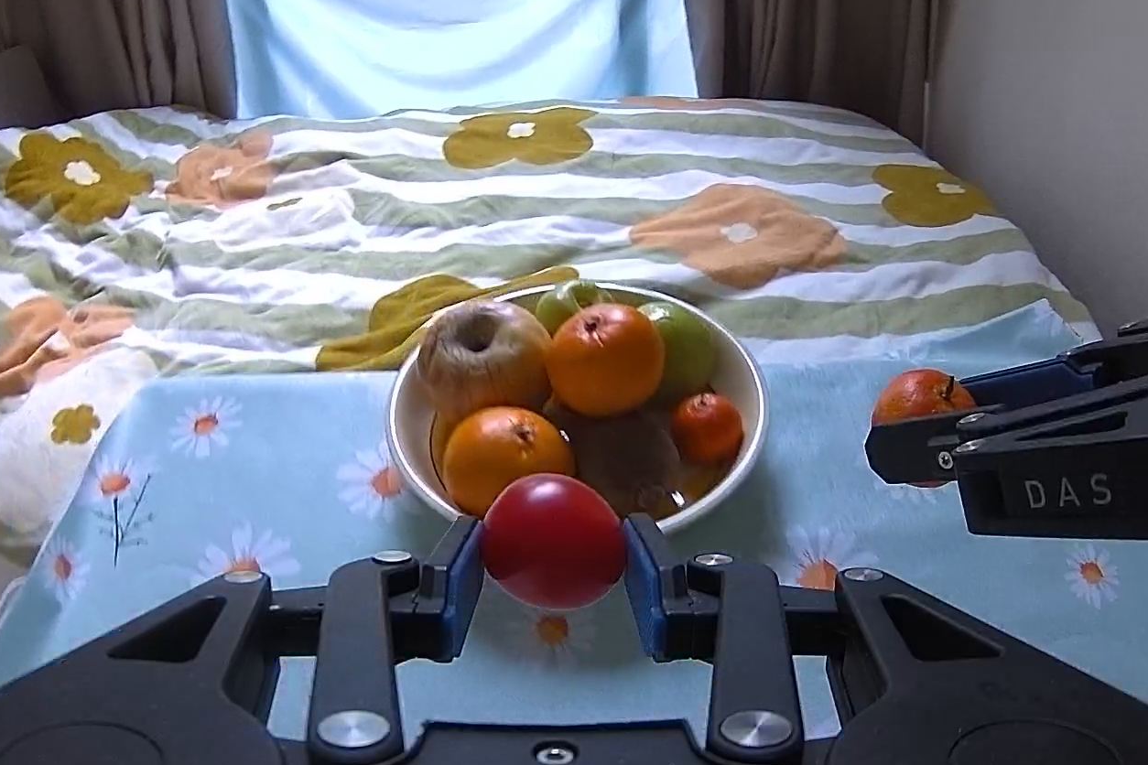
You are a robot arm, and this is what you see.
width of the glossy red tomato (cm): 3
